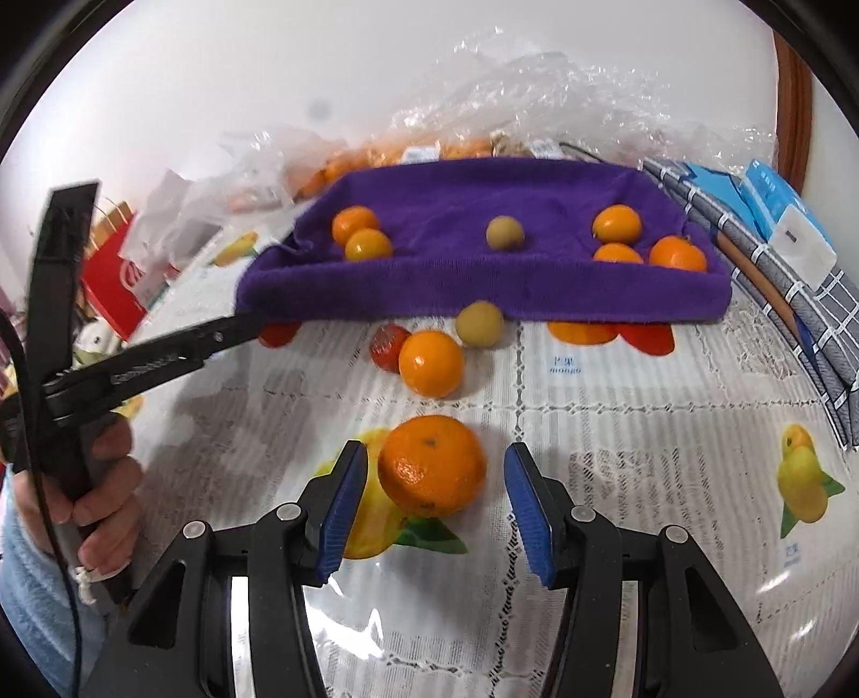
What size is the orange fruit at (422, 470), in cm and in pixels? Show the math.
True size: about 3.5 cm
Opposite edges: (384, 489), (479, 442)
Size in the image = sqrt((479 - 384)^2 + (489 - 442)^2) = 106 px
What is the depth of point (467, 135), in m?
0.355
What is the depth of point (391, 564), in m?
0.113
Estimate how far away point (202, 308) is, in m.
0.263
